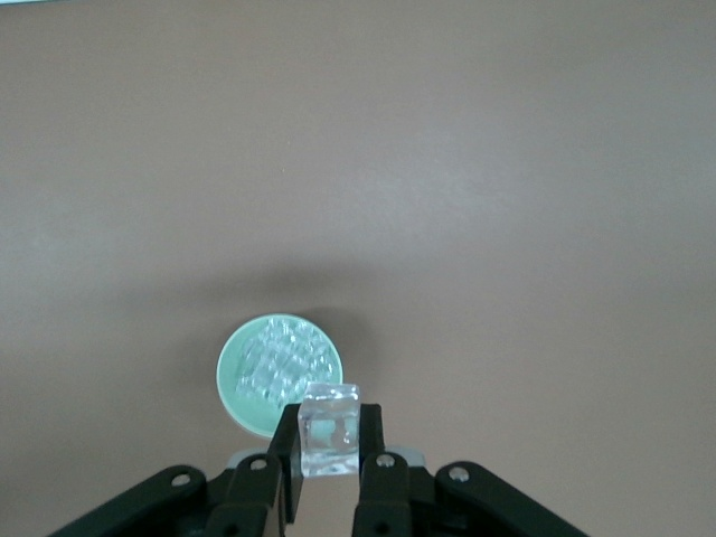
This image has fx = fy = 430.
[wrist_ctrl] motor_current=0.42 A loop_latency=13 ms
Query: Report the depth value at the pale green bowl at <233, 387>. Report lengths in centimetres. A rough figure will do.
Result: approximately 48cm
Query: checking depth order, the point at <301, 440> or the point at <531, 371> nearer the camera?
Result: the point at <301, 440>
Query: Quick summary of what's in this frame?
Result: A black two-finger gripper holds a clear cube near a small pale green bowl filled with clear pieces, on a plain greyish-beige surface.
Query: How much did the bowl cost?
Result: Can't tell the price from a photo.
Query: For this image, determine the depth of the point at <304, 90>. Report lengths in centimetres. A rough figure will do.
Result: approximately 49cm
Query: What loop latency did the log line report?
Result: The loop latency was 13 ms.
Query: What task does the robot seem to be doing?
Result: Moving clear cubes to or from a bowl
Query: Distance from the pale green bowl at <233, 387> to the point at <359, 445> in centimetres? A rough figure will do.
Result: approximately 39cm
